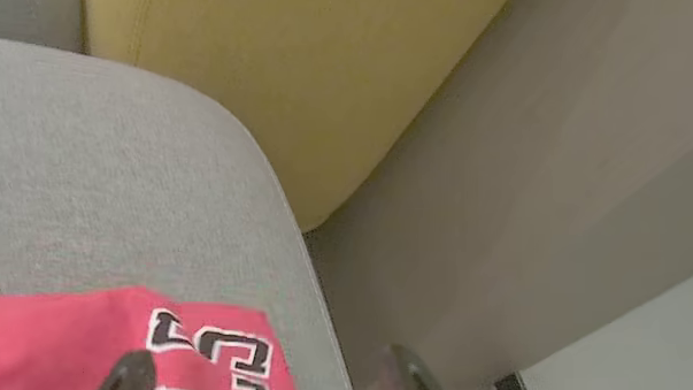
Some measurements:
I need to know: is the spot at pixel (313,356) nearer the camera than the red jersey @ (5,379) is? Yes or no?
No.

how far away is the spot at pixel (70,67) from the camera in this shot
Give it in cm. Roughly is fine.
About 35 centimeters from the camera.

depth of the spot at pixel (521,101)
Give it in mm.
It's roughly 502 millimeters from the lens.

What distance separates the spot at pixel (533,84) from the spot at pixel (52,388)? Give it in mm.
Best guess: 431 millimeters.

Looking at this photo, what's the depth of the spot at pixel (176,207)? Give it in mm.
Somewhere near 307 millimeters.

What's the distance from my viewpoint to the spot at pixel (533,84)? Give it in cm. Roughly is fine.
Roughly 49 centimeters.

